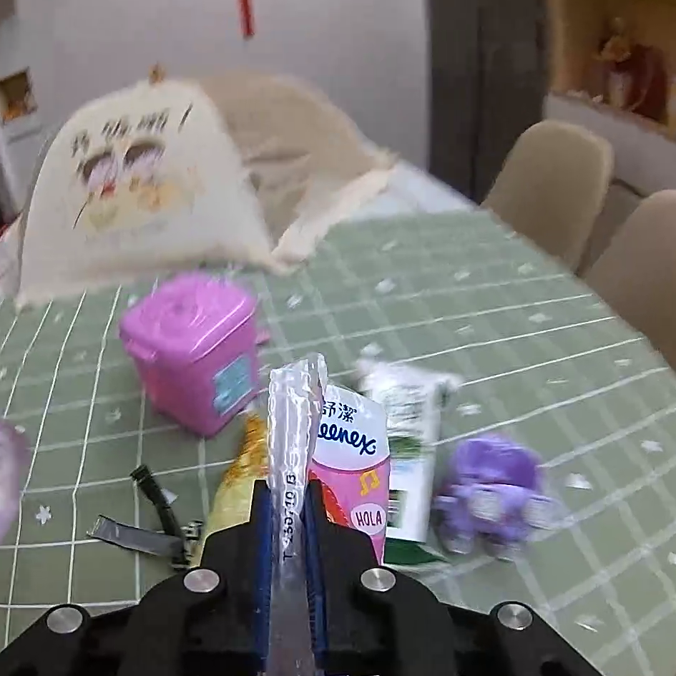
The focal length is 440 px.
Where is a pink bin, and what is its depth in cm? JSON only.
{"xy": [189, 338], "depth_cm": 27.7}
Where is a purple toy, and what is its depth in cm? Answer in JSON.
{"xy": [491, 496], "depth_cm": 21.9}
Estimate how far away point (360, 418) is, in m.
0.136
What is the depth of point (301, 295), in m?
0.470
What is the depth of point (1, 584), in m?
0.246
